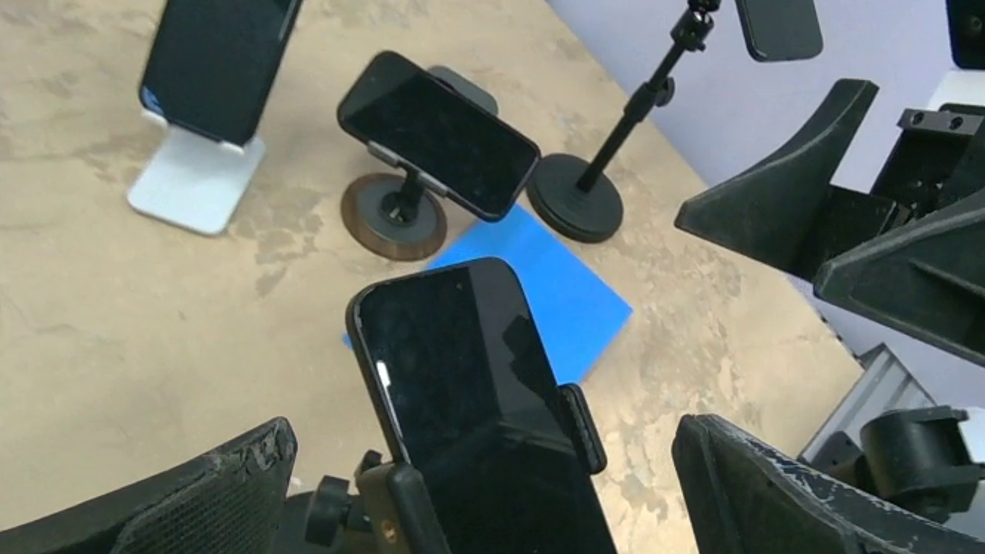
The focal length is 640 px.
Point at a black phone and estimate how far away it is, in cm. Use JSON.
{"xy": [405, 114], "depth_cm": 48.4}
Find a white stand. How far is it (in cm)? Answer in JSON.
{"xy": [187, 190], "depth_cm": 46.8}
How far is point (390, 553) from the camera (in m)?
0.19
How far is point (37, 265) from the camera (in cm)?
40.0
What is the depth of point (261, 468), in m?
0.13
